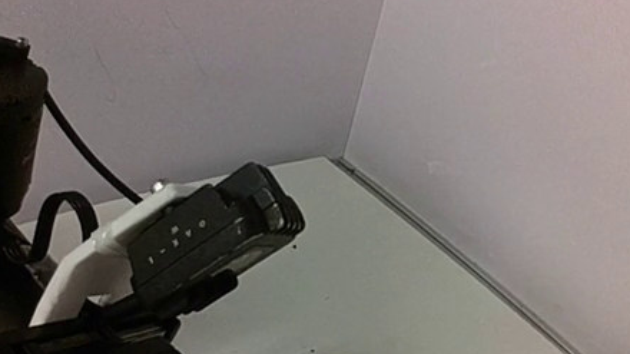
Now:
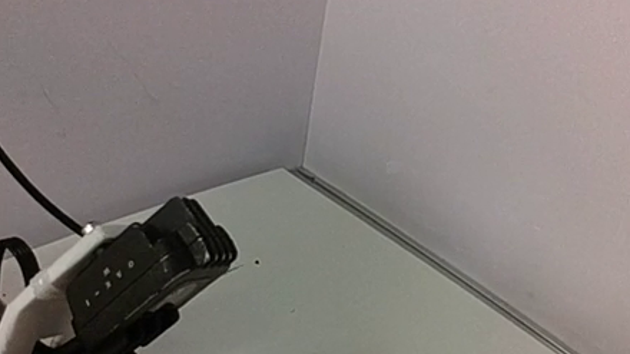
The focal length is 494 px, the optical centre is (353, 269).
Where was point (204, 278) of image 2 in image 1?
[269, 246]
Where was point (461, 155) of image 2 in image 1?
[505, 162]
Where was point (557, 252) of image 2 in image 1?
[590, 268]
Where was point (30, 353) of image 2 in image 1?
[79, 309]
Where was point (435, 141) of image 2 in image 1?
[480, 145]
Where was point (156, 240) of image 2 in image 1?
moved
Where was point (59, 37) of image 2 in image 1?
[118, 3]
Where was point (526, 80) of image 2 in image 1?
[576, 95]
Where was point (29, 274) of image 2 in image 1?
[89, 228]
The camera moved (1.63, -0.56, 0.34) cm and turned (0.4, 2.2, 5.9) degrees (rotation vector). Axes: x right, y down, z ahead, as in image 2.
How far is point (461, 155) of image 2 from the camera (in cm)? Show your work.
Match in image 1: (505, 162)
Lens distortion: too large to triangulate
Estimated depth ≈ 52.8 cm
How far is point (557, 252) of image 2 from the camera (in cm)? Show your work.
Match in image 1: (590, 268)
Lens distortion: too large to triangulate
Estimated depth ≈ 48.3 cm
